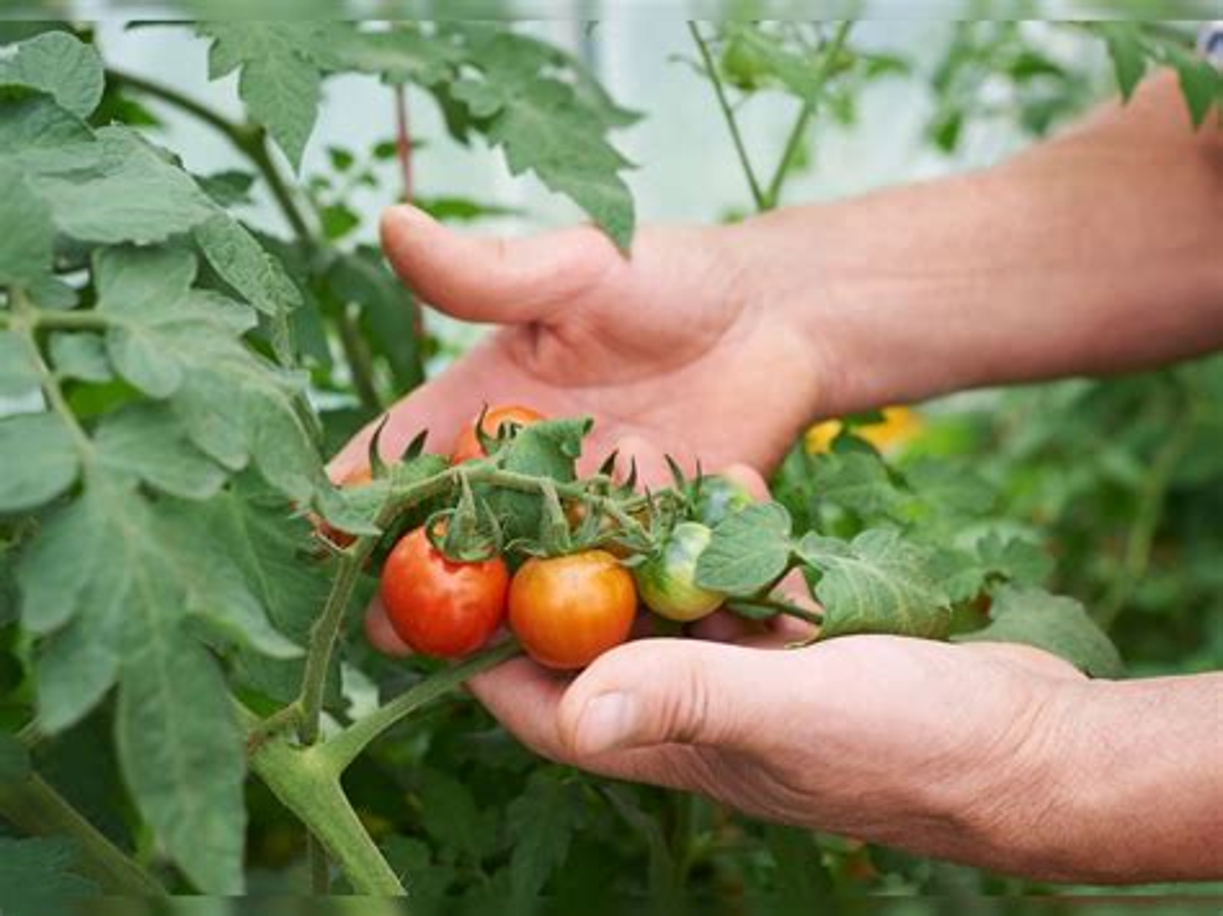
1. How far is the ripe tomato @ (442,597) to the green tomato @ (677,576) in mm?
64 millimetres
2. How far away from the viewer does the green tomato @ (677,576) sit in mm?
749 millimetres
3. What's the range from the camera to the ripe tomato @ (442,597) in mm?
752 millimetres
4. Depth estimate for the unripe tomato @ (571,607), please. Measure in mm.
739 millimetres
